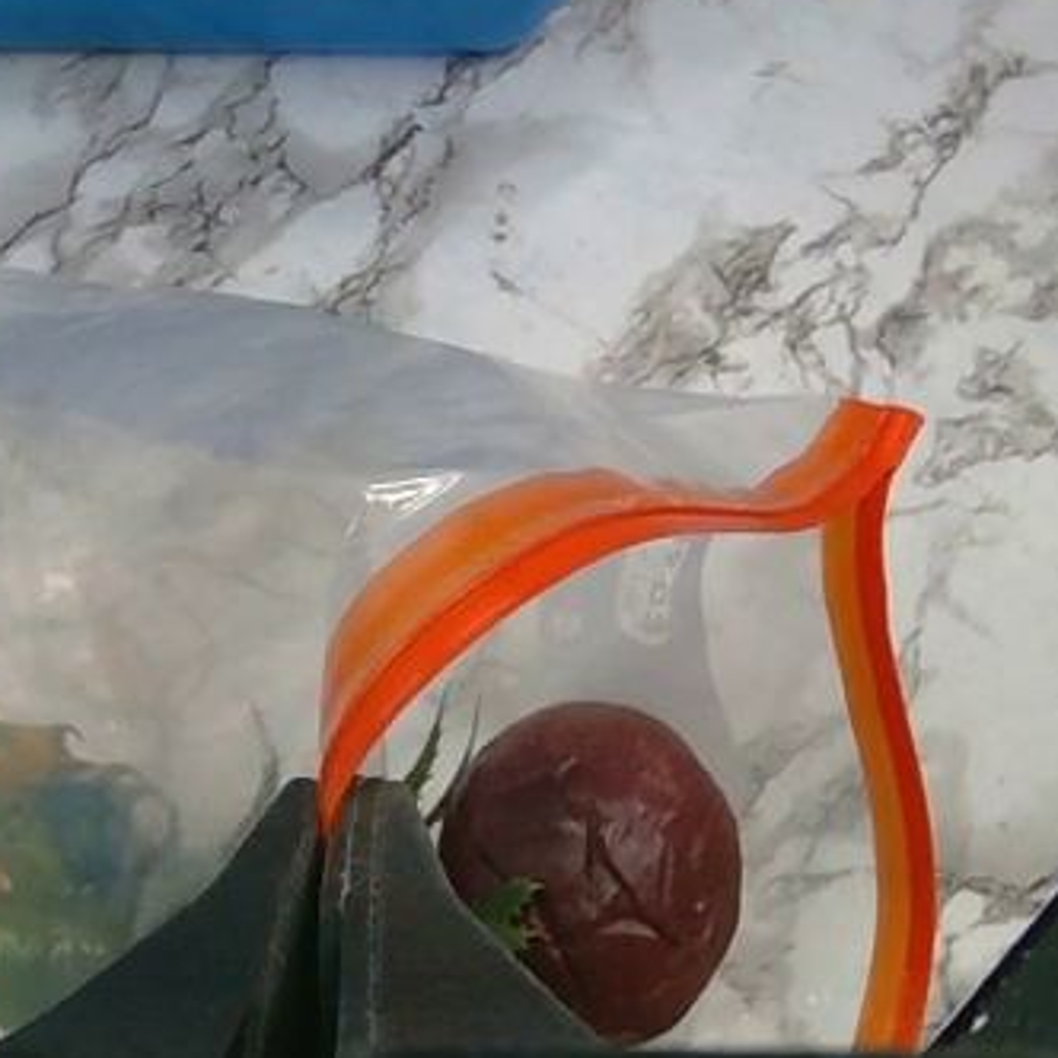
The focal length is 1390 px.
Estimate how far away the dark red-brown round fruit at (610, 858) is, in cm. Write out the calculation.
Actual size ≈ 5.6 cm
Edge pixels: (492, 740), (719, 968)
Size in pixels = √((719 - 492)² + (968 - 740)²) = 322 px
Distance from the camera = focal length · actual size / size in pixels = 1390 · 5.6 / 322 = 24.2 cm
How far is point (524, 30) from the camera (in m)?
0.453
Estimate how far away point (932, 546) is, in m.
0.436
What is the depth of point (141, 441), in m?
0.382
